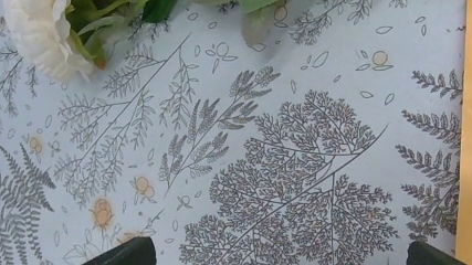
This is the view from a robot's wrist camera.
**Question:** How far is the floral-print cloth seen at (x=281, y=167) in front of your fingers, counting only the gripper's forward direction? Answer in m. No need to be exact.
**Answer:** 0.09 m.

